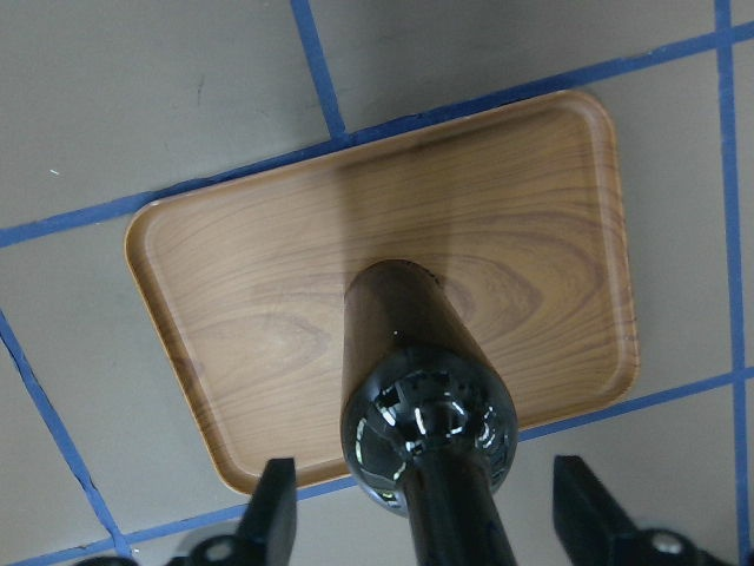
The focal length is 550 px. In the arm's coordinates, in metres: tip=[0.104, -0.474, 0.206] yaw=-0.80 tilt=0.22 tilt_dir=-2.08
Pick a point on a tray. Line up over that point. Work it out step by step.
Tray: pixel (501, 199)
Spot straight below the gripper: (410, 425)
Gap right in the image: about 0.079 m
Gap up in the image: about 0.047 m
Image right, in the arm's axes = (cos(yaw), sin(yaw)) = (cos(-0.80), sin(-0.80)) = (0.697, -0.717)
Image up, in the arm's axes = (-sin(yaw), cos(yaw)) = (0.717, 0.697)
Move = gap right * image right + gap up * image up = 0.079 * (0.697, -0.717) + 0.047 * (0.717, 0.697) = (0.089, -0.024) m
Goal = tip + move = (0.104, -0.474) + (0.089, -0.024) = (0.193, -0.498) m
Length of the move = sqrt(0.089^2 + (-0.024)^2) = 0.092 m
Lined up before the move (within 0.02 m)? 0.092 >= 0.02, so no
